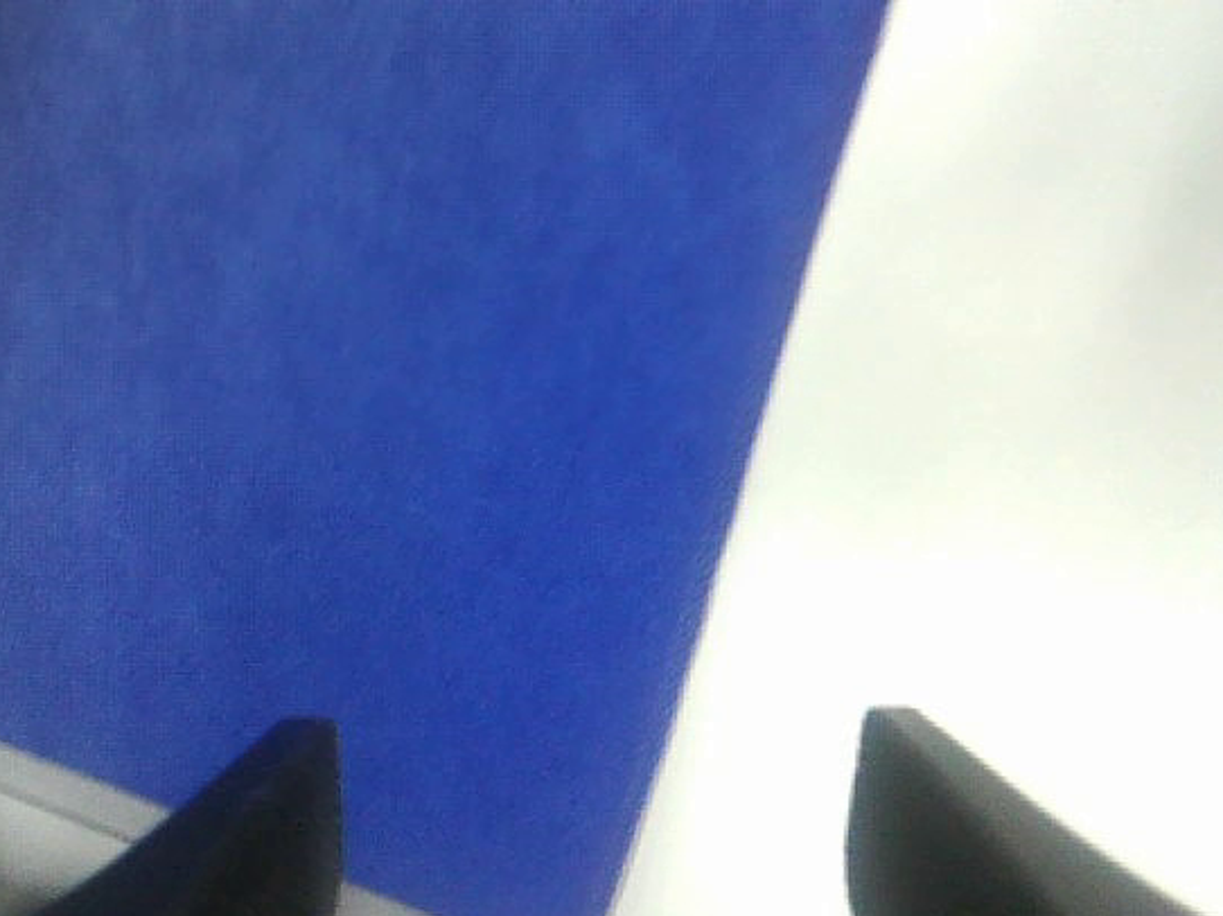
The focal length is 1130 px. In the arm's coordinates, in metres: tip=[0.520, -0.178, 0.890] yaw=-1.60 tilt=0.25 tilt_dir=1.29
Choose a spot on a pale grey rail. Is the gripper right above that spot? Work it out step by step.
Pale grey rail: pixel (1, 826)
Going straight down, the gripper lands at: (721, 470)
Error right in the picture ≈ -0.182 m
Error up in the picture ≈ -0.107 m
Picture right, in the arm's axes = (cos(yaw), sin(yaw)) = (cos(-1.60), sin(-1.60)) = (-0.029, -1.000)
Picture up, in the arm's axes = (-sin(yaw), cos(yaw)) = (1.000, -0.029)
Move = error right · picture right + error up · picture up = -0.182 · (-0.029, -1.000) + (-0.107) · (1.000, -0.029) = (-0.102, 0.185) m
Goal = tip + move = (0.520, -0.178) + (-0.102, 0.185) = (0.418, 0.007) m
Distance to move = √((-0.102)² + 0.185²) = 0.211 m
Lined up (within 0.02 m)? 0.211 ≥ 0.02, so no
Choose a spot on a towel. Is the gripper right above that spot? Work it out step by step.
Towel: pixel (319, 382)
Going straight down, the gripper lands at: (721, 470)
Error right in the picture ≈ -0.089 m
Error up in the picture ≈ 0.015 m
Picture right, in the arm's axes = (cos(yaw), sin(yaw)) = (cos(-1.60), sin(-1.60)) = (-0.029, -1.000)
Picture up, in the arm's axes = (-sin(yaw), cos(yaw)) = (1.000, -0.029)
Move = error right · picture right + error up · picture up = -0.089 · (-0.029, -1.000) + 0.015 · (1.000, -0.029) = (0.018, 0.089) m
Goal = tip + move = (0.520, -0.178) + (0.018, 0.089) = (0.538, -0.089) m
Distance to move = √(0.018² + 0.089²) = 0.091 m
Lined up (within 0.02 m)? 0.091 ≥ 0.02, so no
